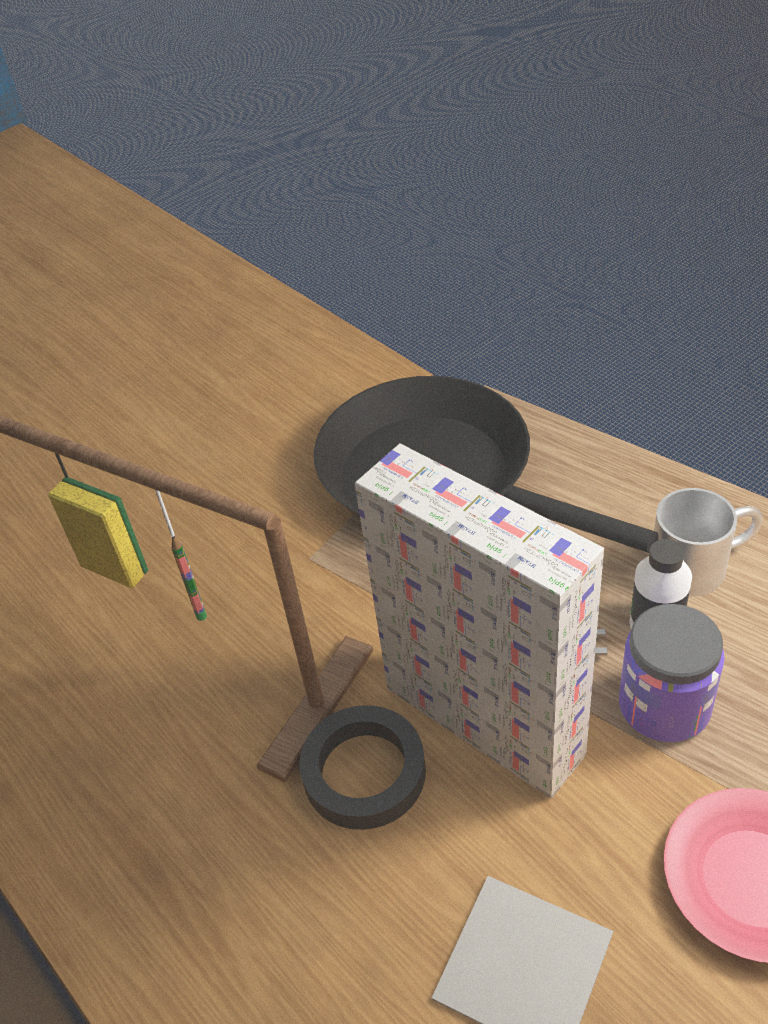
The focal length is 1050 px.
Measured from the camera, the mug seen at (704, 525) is 106.7 cm away.
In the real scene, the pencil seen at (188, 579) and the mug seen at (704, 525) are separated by 51.7 cm, point to point.
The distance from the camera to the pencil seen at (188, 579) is 94.1 cm.
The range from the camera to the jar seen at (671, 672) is 86.5 cm.
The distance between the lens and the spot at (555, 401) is 224.2 cm.
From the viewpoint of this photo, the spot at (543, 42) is 346.7 cm away.
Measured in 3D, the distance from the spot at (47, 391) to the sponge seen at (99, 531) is 52.5 cm.
